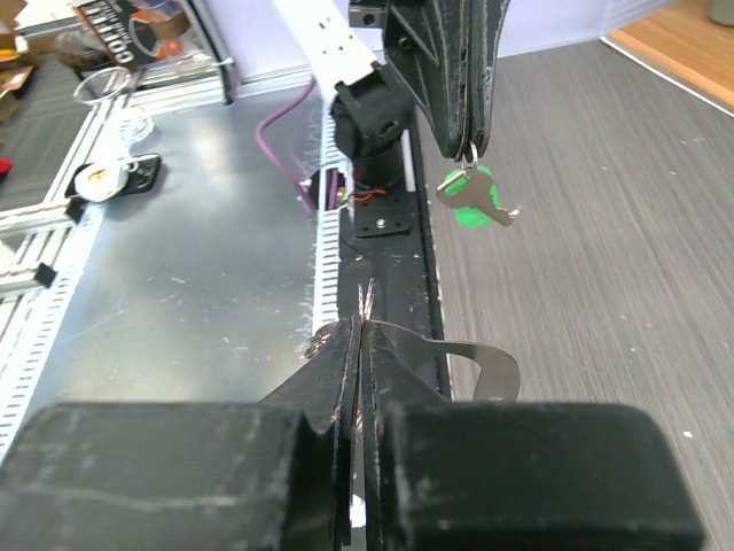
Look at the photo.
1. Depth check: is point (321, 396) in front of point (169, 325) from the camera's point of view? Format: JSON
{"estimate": true}
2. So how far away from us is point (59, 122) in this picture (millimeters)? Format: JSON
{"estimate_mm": 2526}
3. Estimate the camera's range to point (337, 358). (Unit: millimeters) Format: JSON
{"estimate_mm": 104}
